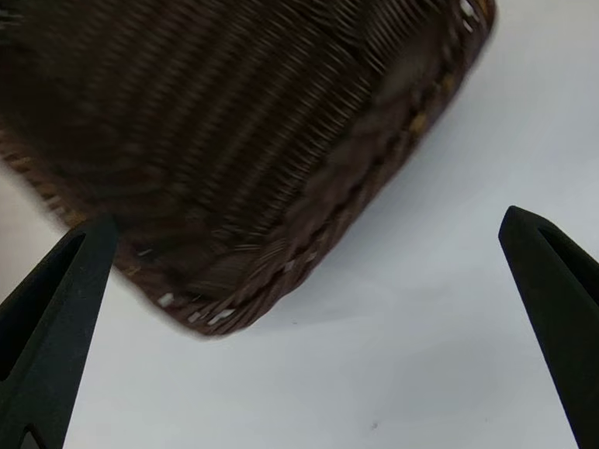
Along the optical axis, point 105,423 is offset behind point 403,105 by 3.2 inches.
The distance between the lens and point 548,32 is 11.6 inches.
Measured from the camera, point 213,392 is 12.6 inches away.
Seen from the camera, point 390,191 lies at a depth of 12.1 inches.
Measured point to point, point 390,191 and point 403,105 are 2.6 inches apart.
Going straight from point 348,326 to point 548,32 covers 8.0 inches.
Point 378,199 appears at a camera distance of 12.1 inches.
